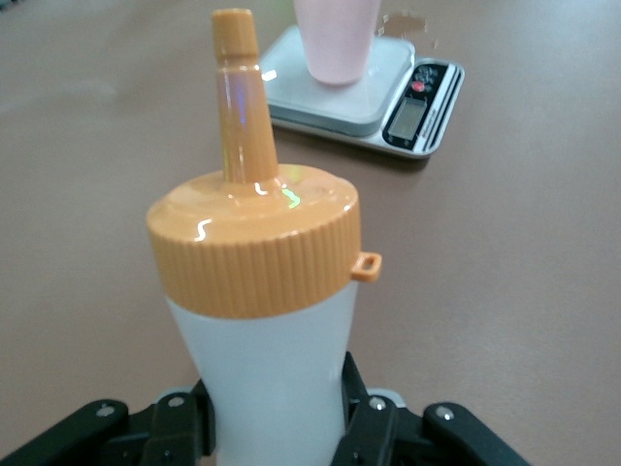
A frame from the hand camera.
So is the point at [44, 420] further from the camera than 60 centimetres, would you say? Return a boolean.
False
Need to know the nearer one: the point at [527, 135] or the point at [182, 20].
The point at [527, 135]
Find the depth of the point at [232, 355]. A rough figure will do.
About 10 centimetres
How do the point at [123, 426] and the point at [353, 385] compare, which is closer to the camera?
The point at [123, 426]
